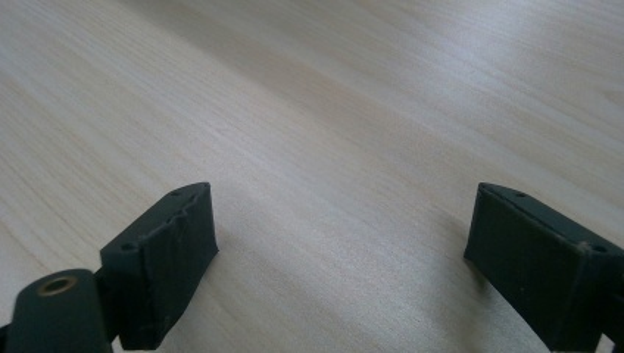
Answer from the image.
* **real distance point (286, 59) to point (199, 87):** 4.1 centimetres
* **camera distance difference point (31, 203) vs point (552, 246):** 5.1 centimetres
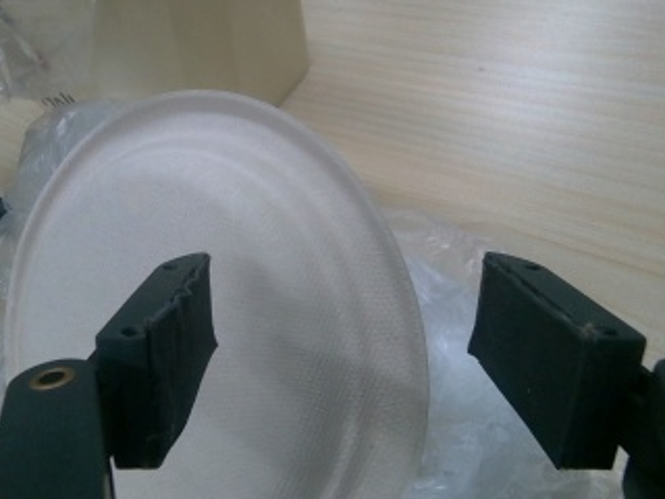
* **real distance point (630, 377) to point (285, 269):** 6.9 centimetres
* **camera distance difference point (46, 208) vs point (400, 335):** 6.8 centimetres
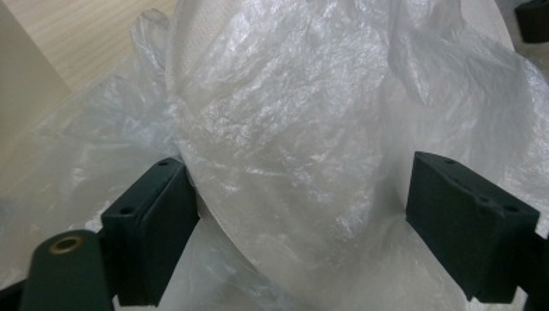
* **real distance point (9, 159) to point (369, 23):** 21.3 centimetres
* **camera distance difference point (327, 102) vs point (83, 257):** 9.6 centimetres
